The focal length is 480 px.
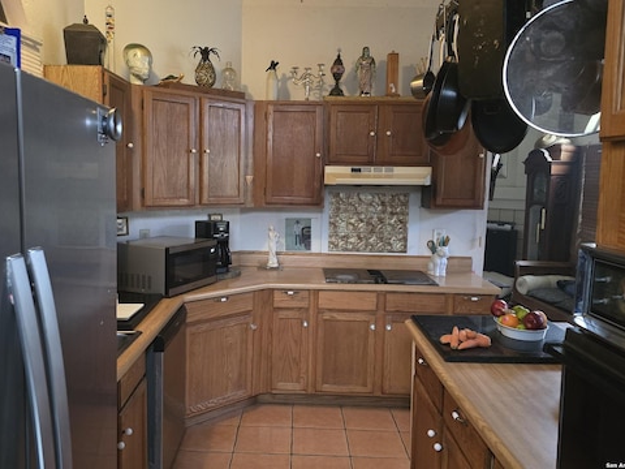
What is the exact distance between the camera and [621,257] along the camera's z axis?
2.56 feet

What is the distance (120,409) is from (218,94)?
2.26 m

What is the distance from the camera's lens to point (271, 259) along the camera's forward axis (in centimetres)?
379

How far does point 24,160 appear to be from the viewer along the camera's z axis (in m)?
0.74

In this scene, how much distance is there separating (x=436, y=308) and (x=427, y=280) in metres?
0.23

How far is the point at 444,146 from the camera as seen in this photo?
7.74 ft

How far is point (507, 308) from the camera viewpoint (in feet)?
6.98

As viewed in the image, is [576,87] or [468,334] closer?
[576,87]

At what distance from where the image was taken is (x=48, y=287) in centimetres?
79

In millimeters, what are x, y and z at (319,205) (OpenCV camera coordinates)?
(50, -219, 3617)

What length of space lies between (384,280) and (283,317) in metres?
0.77

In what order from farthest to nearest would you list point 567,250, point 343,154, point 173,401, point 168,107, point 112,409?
1. point 567,250
2. point 343,154
3. point 168,107
4. point 173,401
5. point 112,409

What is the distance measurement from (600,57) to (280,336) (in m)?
2.53

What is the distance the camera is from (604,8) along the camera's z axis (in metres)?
1.42

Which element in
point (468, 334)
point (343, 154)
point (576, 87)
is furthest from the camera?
point (343, 154)

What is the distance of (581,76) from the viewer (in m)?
1.52

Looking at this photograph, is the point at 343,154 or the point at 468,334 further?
the point at 343,154

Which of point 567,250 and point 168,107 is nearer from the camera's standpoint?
point 168,107

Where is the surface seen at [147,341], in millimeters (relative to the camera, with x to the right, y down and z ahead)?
(-699, 455, 2012)

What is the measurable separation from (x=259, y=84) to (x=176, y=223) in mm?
1275

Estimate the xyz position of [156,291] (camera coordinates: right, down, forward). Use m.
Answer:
(-0.92, 0.33, 2.80)

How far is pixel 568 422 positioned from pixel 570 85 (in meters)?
1.07

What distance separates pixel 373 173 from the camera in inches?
137
